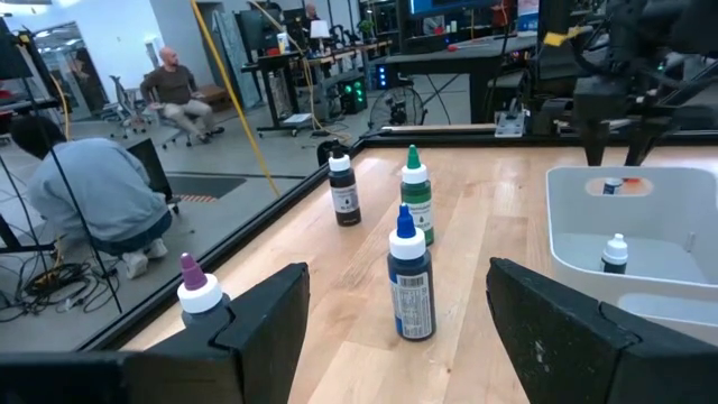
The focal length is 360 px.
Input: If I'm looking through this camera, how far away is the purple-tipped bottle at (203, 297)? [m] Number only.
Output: 0.250
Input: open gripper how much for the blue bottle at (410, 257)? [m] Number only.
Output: 0.032
